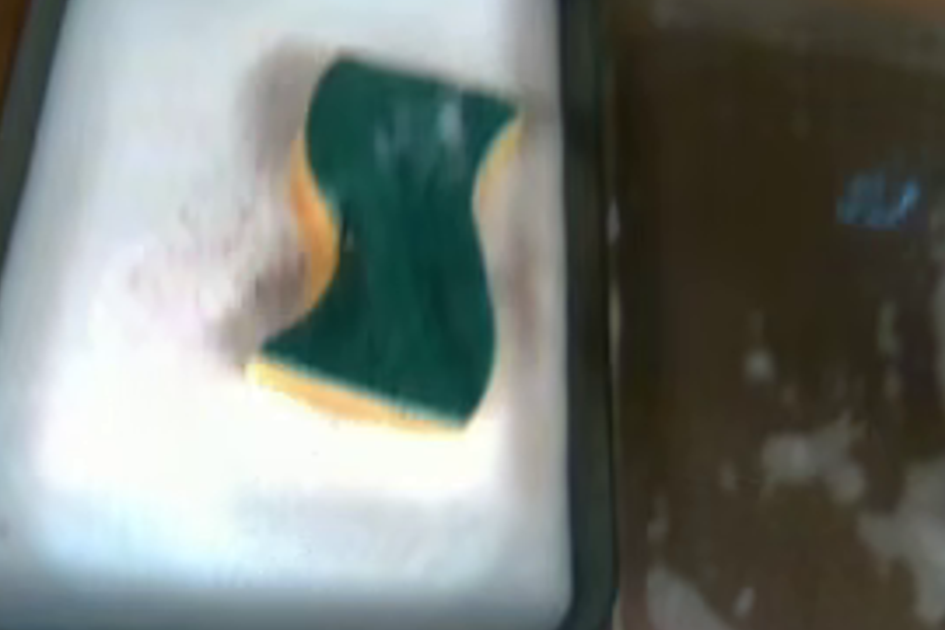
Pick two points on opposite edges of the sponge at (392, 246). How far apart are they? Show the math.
Physical size: about 6.1 cm
Opposite edges: (297, 226), (486, 266)
Size in the image = sqrt((486 - 297)^2 + (266 - 226)^2) = 193 px
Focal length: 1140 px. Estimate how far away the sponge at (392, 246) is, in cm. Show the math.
Depth = focal length * physical size / size in the image = 1140 * 6.1 / 193 = 36.0 cm
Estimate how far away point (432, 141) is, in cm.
36.8
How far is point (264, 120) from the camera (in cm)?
38.4
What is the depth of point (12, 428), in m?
0.315
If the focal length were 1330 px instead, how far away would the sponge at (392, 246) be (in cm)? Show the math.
Depth = focal length * physical size / size in the image = 1330 * 6.1 / 193 = 42.0 cm
